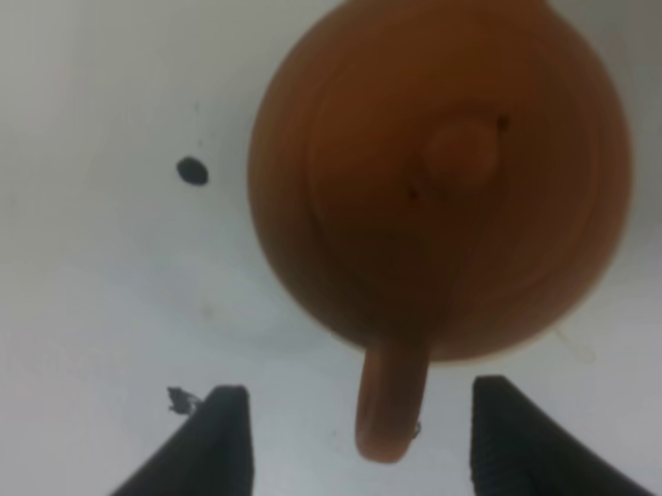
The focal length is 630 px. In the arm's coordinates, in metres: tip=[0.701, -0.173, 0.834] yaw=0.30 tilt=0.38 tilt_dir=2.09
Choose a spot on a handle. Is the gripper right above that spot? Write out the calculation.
Handle: pixel (389, 428)
Going straight down, the gripper lands at: (353, 334)
Offset right in the image ≈ 0.009 m
Offset up in the image ≈ -0.014 m
Image right, in the arm's axes = (cos(yaw), sin(yaw)) = (cos(0.30), sin(0.30)) = (0.955, 0.296)
Image up, in the arm's axes = (-sin(yaw), cos(yaw)) = (-0.296, 0.955)
Move = offset right * image right + offset up * image up = 0.009 * (0.955, 0.296) + (-0.014) * (-0.296, 0.955) = (0.013, -0.011) m
New position = tip + move = (0.701, -0.173) + (0.013, -0.011) = (0.714, -0.184) m
Distance to move = sqrt(0.013^2 + (-0.011)^2) = 0.017 m
Lined up (within 0.02 m)? 0.017 < 0.02, so yes
